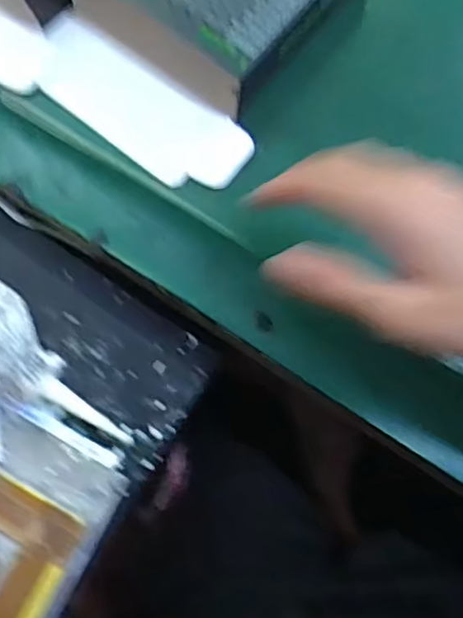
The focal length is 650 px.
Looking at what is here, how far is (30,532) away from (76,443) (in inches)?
2.95

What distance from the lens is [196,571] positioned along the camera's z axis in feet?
1.78

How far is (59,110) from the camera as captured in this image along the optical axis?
461mm

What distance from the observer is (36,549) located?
0.36 meters

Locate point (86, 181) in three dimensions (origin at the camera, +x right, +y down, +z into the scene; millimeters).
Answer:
(-101, -89, 442)

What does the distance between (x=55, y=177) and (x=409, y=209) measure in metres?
0.26

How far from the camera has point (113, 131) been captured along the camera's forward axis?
462 millimetres

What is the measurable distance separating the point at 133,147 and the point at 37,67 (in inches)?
3.80

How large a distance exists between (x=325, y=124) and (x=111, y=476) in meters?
0.31

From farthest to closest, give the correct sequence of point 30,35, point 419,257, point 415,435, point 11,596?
point 30,35 > point 415,435 > point 11,596 > point 419,257

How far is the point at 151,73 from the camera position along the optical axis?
0.47 m

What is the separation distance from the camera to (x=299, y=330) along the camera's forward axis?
430 mm

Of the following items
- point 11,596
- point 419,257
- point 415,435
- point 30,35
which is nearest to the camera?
point 419,257

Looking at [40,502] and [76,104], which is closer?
[40,502]

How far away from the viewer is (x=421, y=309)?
0.927 feet

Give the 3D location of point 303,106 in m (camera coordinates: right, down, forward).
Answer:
(0.055, -0.155, 0.487)

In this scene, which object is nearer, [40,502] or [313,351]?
[40,502]

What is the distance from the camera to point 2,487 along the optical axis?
1.236ft

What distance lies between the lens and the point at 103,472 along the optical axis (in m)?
0.43

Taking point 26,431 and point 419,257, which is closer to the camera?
point 419,257

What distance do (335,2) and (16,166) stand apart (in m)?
0.26

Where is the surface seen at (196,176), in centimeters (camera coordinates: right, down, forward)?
(-2.5, -9.5, 45.5)

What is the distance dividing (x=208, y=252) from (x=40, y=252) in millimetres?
126
